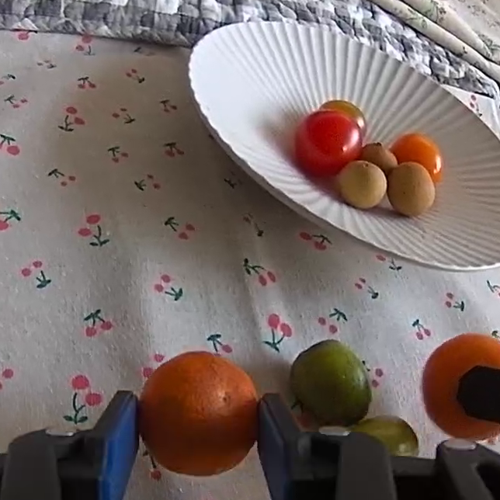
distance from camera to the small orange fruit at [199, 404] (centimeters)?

13.7 centimeters.

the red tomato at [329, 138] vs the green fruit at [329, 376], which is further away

The red tomato.

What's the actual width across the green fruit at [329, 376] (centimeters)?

2.8 centimeters.

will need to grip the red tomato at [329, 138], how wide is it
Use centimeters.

3.6 centimeters.

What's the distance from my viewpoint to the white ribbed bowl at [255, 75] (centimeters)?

33.4 centimeters.

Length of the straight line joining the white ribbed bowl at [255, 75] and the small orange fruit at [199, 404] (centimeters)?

25.0 centimeters.

